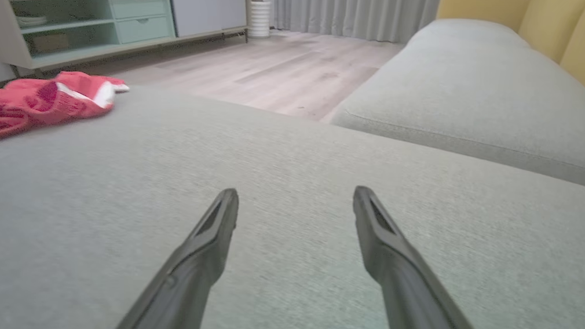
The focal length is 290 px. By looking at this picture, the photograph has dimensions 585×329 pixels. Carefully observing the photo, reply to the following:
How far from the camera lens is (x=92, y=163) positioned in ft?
0.922

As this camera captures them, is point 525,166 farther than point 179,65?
No

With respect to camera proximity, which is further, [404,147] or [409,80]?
[409,80]

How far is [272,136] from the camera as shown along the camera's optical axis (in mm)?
337

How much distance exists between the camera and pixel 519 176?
292 millimetres

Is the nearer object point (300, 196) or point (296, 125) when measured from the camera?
point (300, 196)

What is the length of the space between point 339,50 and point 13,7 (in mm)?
2341

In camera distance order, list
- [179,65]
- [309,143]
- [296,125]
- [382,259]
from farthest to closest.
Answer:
[179,65]
[296,125]
[309,143]
[382,259]

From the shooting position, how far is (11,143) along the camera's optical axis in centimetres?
32.2

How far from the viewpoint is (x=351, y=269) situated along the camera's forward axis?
0.175 m

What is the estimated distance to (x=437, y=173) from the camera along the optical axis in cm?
27.8

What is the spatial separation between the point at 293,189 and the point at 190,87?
65.49 inches

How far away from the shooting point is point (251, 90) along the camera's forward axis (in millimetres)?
1708

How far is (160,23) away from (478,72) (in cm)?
212.9

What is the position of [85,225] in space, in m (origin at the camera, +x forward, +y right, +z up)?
(0.209, -0.155, -0.046)

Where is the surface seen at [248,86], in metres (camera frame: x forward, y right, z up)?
(1.766, -0.267, 0.479)

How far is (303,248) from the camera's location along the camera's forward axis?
190 mm

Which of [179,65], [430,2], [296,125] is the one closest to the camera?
[296,125]

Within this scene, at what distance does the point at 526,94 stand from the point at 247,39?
2874mm

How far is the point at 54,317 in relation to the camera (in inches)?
6.01

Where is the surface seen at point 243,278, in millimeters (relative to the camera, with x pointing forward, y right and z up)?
(170, -29, -69)

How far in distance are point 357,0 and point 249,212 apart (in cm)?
371.6

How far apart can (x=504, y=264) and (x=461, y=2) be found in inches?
105.73
